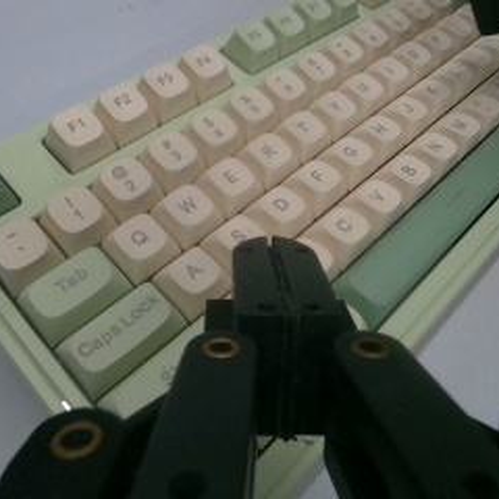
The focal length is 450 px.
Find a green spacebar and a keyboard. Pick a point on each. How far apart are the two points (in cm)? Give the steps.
Green spacebar: pixel (383, 275), depth ≈ 13.8 cm
Keyboard: pixel (360, 129), depth ≈ 17.2 cm
Gap across the image ≈ 5.4 cm
Depth gap = 17.2 - 13.8 = 3.4 cm
Straight-line distance = √(gap across the image² + depth gap²) = √(5.4² + 3.4²) = 6.4 cm
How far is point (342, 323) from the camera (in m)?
0.08
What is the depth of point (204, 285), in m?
0.13
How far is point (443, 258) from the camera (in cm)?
14.8
